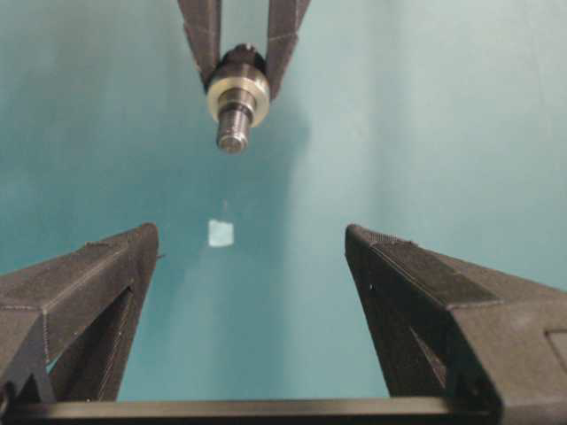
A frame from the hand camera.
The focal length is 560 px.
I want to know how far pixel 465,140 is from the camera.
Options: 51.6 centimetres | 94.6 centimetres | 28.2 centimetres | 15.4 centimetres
28.2 centimetres
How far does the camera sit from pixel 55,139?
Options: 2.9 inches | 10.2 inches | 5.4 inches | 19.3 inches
10.2 inches
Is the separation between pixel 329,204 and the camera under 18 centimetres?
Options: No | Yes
No
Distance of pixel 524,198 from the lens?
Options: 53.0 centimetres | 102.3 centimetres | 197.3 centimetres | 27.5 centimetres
27.5 centimetres
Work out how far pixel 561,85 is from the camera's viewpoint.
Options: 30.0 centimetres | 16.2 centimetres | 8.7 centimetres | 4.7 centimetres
30.0 centimetres
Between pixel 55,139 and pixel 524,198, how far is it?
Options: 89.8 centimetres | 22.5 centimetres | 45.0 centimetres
22.5 centimetres
